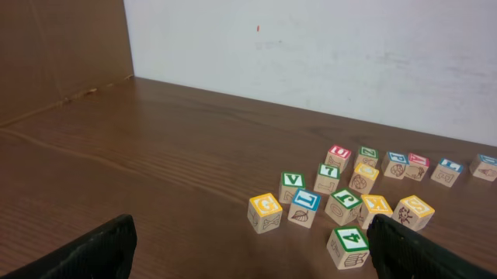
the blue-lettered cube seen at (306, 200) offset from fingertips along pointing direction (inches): 6.7
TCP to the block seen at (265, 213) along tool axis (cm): 14.6
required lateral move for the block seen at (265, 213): right
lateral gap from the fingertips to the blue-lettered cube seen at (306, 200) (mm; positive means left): -68
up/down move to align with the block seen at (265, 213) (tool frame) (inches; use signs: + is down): 4.9
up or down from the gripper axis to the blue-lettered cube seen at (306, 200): down
